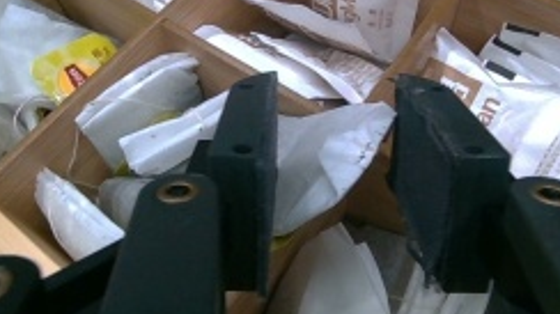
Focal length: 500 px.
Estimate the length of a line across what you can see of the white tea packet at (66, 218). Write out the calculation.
Physical size ~ 1.3 cm
Endpoints: (53, 234), (85, 199)
Apparent size = sqrt((85 - 53)**2 + (234 - 199)**2) = 47 px
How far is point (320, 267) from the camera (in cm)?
12.6
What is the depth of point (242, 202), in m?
0.074
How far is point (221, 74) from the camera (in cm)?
15.1
